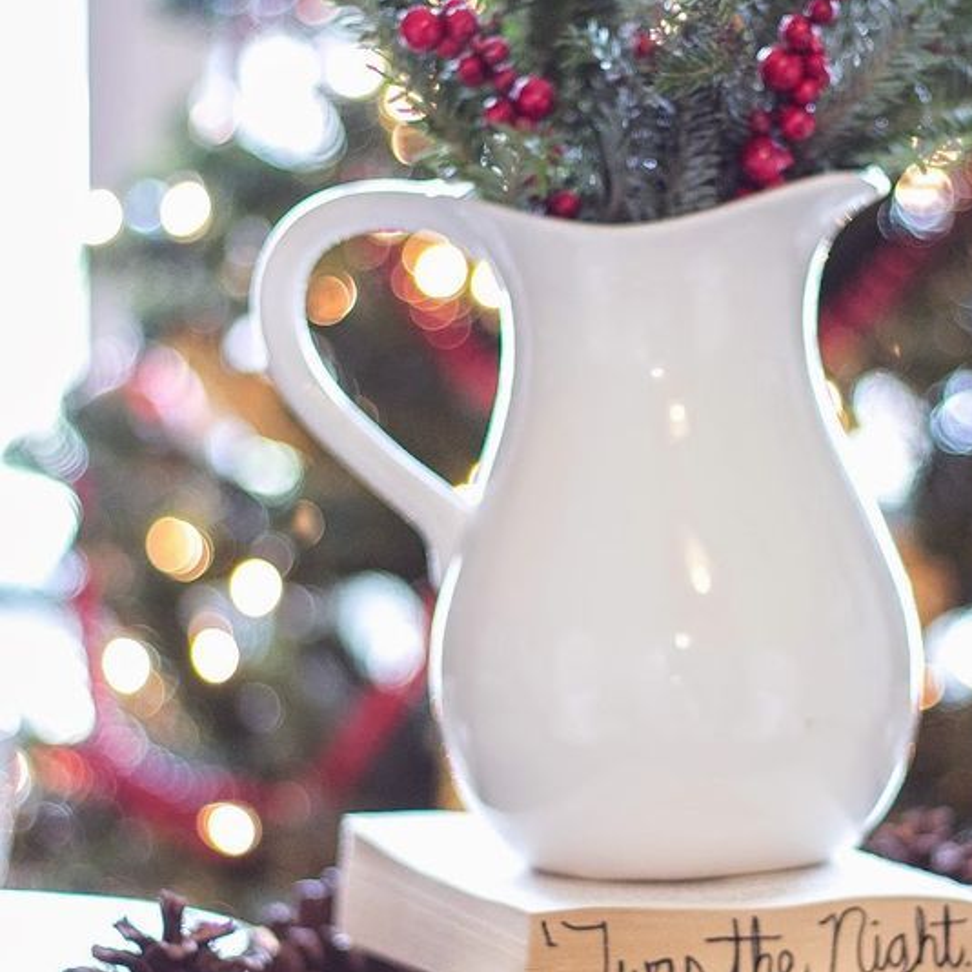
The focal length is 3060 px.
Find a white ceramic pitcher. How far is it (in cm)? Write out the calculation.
Position in the image: (639, 536)
Opposite edges: (512, 210), (772, 867)
Size in pixels = sqrt((772 - 512)**2 + (867 - 210)**2) = 707 px
True size ~ 26.5 cm
Distance = focal length * true size / size in pixels = 3060 * 26.5 / 707 = 114.7 cm
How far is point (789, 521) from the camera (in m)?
1.148
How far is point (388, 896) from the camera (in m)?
1.186
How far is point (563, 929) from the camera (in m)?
1.082
